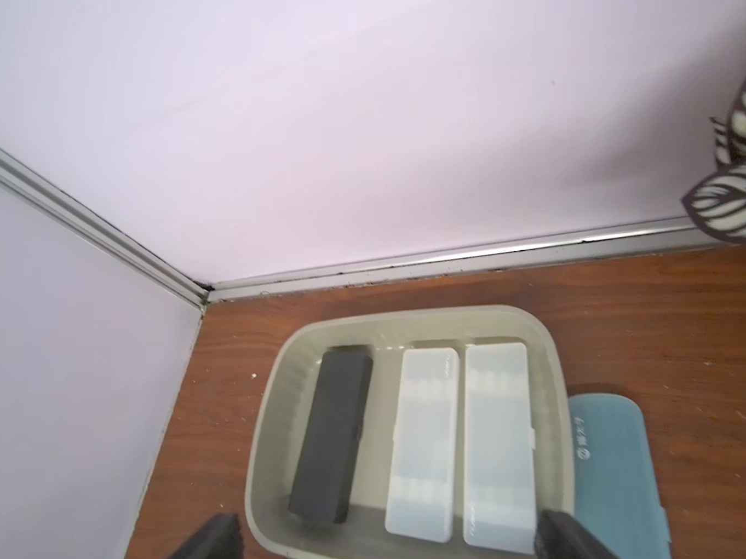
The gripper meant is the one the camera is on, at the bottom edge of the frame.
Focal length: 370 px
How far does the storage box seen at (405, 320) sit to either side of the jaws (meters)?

0.041 m right

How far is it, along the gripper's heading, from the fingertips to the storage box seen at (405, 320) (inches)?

approx. 13.4 in

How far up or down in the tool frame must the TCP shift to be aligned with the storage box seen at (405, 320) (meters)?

0.105 m down

